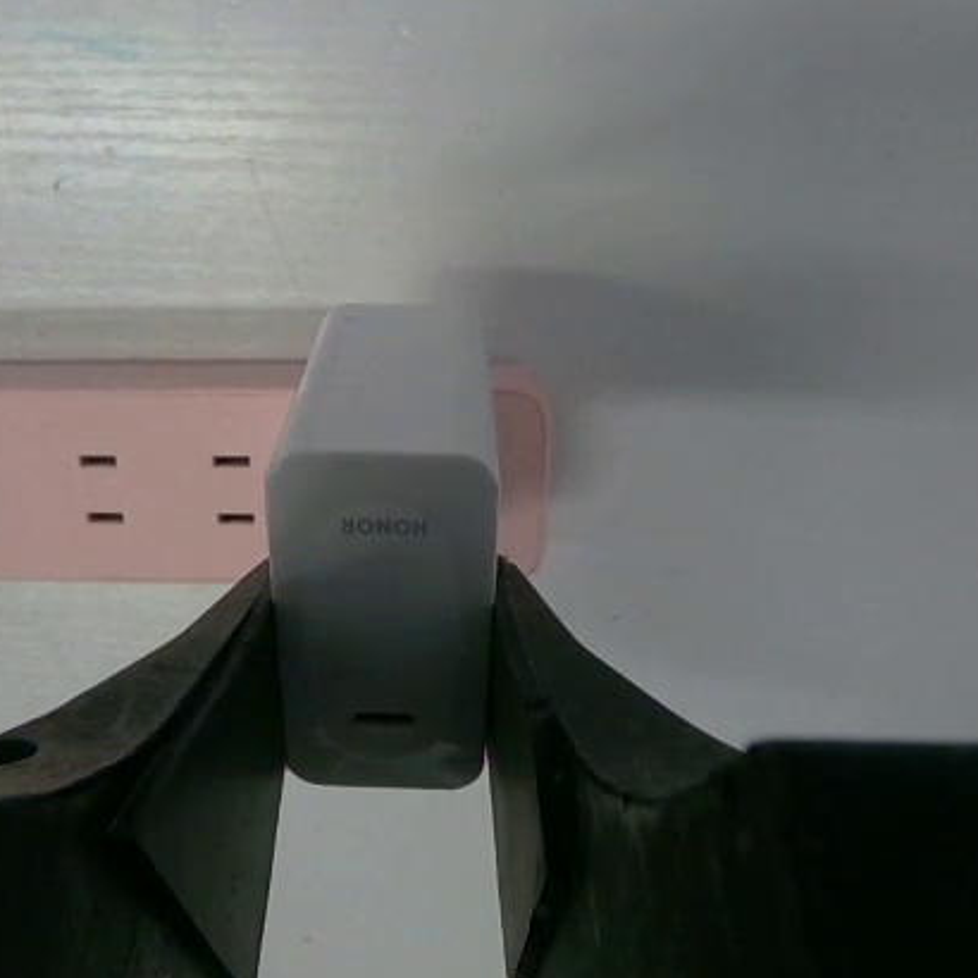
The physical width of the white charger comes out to 29mm.
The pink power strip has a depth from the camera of 194mm.
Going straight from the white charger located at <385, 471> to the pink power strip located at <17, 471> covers 112mm.
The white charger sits 116mm from the camera.
